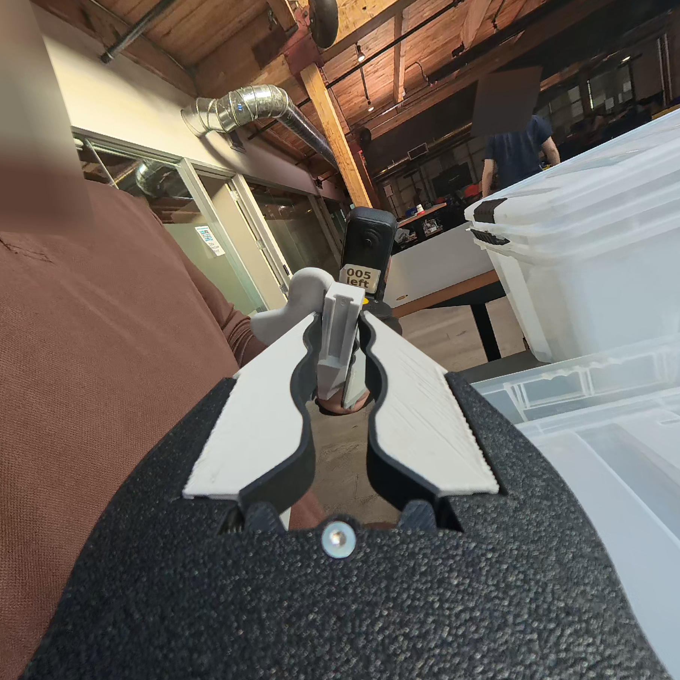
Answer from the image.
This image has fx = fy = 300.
Between pixel x=266, y=168 and pixel x=521, y=281, which is further from where the shot was taken? Answer in a sentence.

Pixel x=266, y=168 sits farther back.

Between pixel x=14, y=325 and pixel x=447, y=477, which is further from where the shot was taken? Answer in a sentence.

Pixel x=14, y=325 sits farther back.

Between pixel x=644, y=345 and pixel x=360, y=244, which is further from where the shot was taken? Answer in a sentence.

Pixel x=644, y=345 sits farther back.

how far away is pixel x=360, y=244 from pixel x=644, y=345
Answer in a sentence.

It comes to 37.1 centimeters.

Find the distance between pixel x=14, y=325 and pixel x=368, y=407. Answer in a sentence.

It's about 216.2 centimeters.

